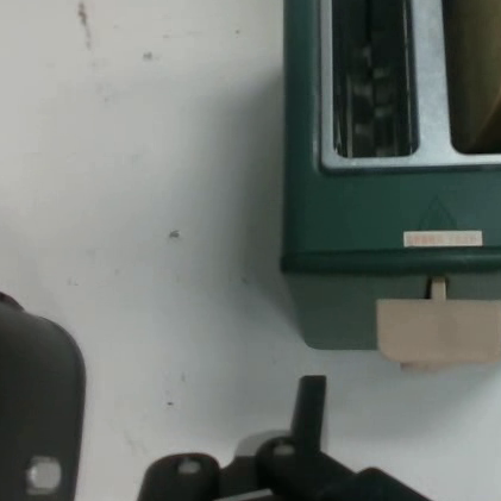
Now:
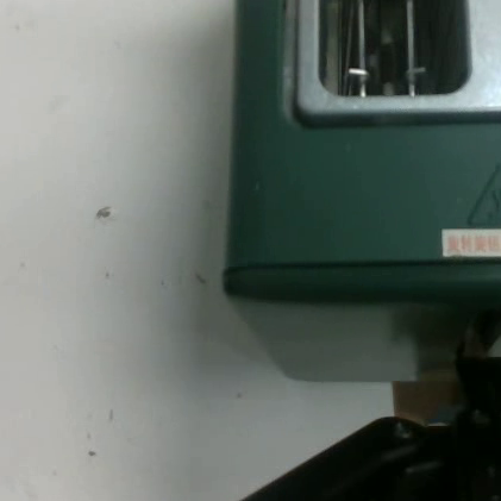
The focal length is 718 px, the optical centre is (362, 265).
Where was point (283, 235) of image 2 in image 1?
[315, 236]
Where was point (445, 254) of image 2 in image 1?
[405, 245]
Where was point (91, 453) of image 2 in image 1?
[169, 404]
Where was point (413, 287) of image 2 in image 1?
[388, 264]
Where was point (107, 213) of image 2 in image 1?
[177, 234]
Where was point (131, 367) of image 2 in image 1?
[196, 343]
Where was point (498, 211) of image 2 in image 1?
[434, 221]
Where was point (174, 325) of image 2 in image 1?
[226, 313]
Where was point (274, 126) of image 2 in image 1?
[308, 175]
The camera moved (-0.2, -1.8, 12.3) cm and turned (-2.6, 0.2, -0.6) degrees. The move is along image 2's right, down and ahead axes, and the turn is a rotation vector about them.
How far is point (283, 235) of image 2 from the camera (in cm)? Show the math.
Same point in image 1: (315, 236)
Lens distortion: small
Without the rotation = (315, 236) rotated by (2.6, -0.2, 0.6) degrees = (313, 203)
Shift in y = 203 - 235 = -32 px
Pixels from centre = 203 - 265 = -62 px
Depth = (focal length * move down - pixels from centre * move ahead) / shift = (718 * (-1.8) - (-62) * 12.3) / (-32) = (-1292.4 - (-762.6)) / (-32) = -529.8 / (-32) = 16.6 cm
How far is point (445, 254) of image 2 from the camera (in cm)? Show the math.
Same point in image 1: (405, 245)
Lens distortion: small
Without the rotation = (405, 245) rotated by (2.6, -0.2, 0.6) degrees = (403, 213)
Shift in x = 403 - 445 = -42 px
Pixels from centre = 403 - 362 = 41 px
Depth = (focal length * move right - pixels from centre * move ahead) / shift = (718 * (-0.2) - 41 * 12.3) / (-42) = (-143.6 - 504.3) / (-42) = -647.9 / (-42) = 15.4 cm
